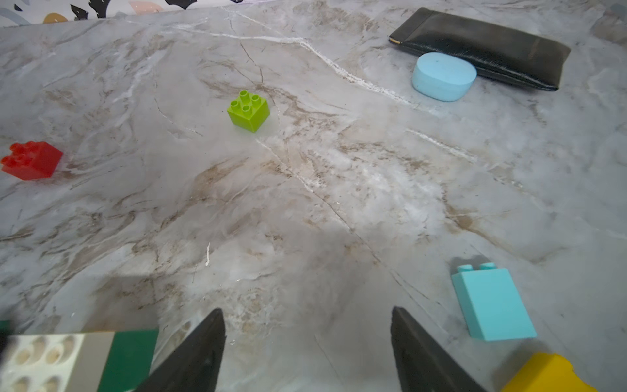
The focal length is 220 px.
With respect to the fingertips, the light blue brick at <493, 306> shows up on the right side of the frame.
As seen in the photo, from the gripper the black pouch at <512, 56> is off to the right.
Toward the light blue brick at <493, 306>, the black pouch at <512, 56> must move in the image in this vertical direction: down.
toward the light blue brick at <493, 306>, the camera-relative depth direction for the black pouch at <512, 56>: closer
